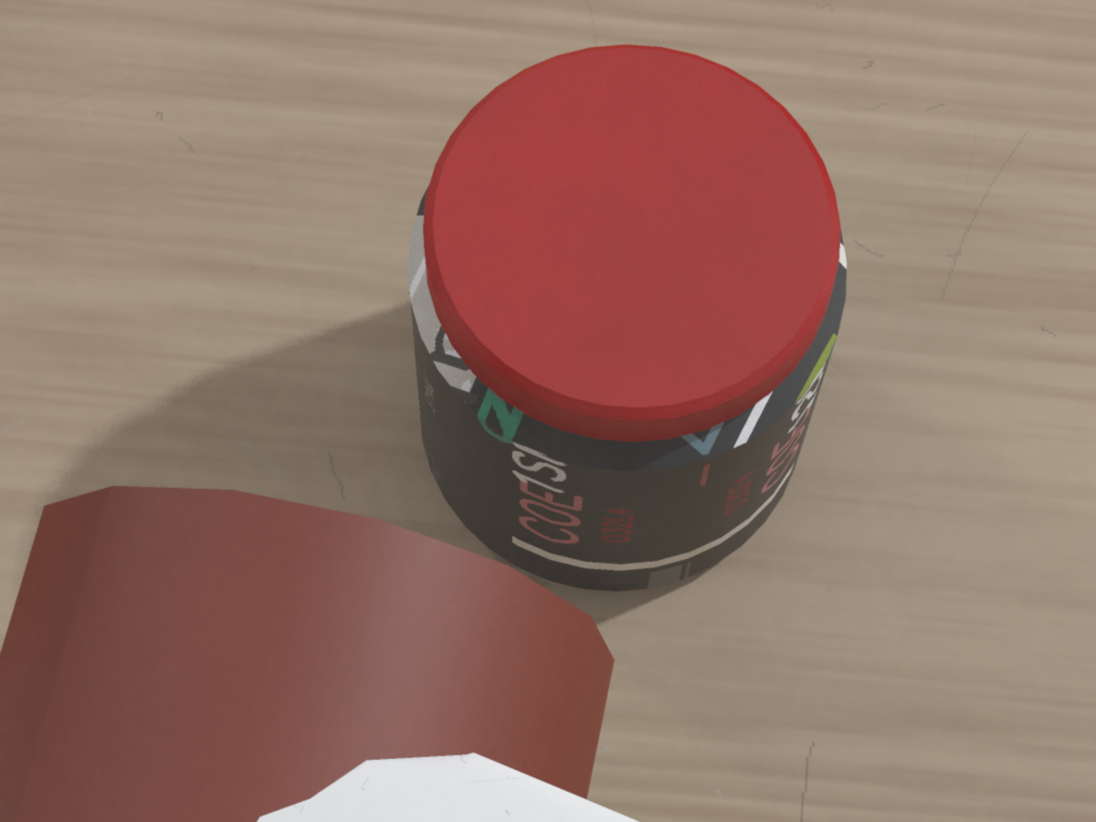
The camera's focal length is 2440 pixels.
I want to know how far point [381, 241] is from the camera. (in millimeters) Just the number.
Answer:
593
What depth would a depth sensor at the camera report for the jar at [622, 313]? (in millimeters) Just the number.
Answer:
473
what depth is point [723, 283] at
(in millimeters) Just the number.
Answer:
476
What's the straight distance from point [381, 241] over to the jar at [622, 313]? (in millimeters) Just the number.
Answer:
134
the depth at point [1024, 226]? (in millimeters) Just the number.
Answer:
598
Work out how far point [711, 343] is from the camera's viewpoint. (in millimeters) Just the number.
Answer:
471
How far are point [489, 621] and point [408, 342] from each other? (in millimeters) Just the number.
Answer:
337
